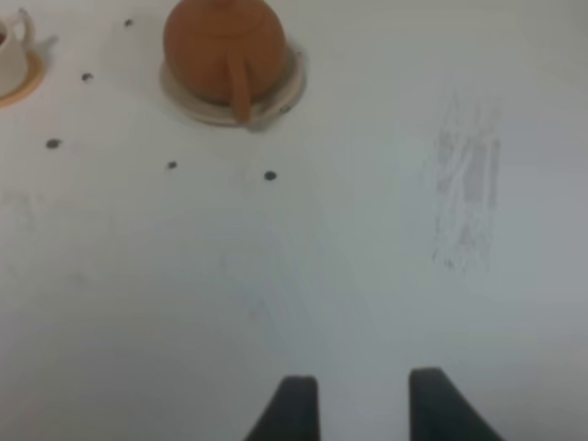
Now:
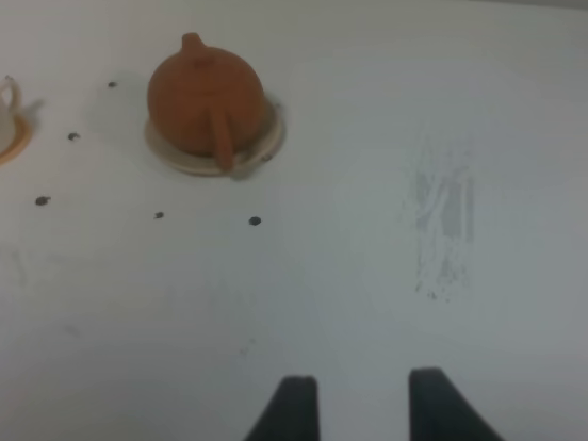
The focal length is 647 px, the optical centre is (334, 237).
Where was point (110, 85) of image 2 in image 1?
[126, 24]
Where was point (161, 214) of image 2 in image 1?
[174, 163]
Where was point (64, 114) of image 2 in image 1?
[78, 52]
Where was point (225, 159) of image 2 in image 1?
[242, 109]
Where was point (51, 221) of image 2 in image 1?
[62, 165]
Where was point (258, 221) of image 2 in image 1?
[273, 175]
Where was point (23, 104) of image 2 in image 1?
[37, 40]
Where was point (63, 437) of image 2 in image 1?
[69, 387]
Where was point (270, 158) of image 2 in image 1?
[288, 109]
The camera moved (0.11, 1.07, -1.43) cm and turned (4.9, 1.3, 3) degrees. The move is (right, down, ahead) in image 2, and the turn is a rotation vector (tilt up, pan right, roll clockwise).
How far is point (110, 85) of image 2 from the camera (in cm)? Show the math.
In image 1: (126, 24)
Lens distortion: small
Without the rotation = (126, 24) rotated by (-4.9, -1.3, -3) degrees = (105, 94)
Disparity in y = 94 - 85 = 9 px, too small to triangulate
Estimated depth ~ 57.0 cm
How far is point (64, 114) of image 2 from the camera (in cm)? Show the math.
In image 1: (78, 52)
Lens distortion: small
Without the rotation = (78, 52) rotated by (-4.9, -1.3, -3) degrees = (58, 123)
Disparity in y = 123 - 114 = 9 px, too small to triangulate
Estimated depth ~ 54.2 cm
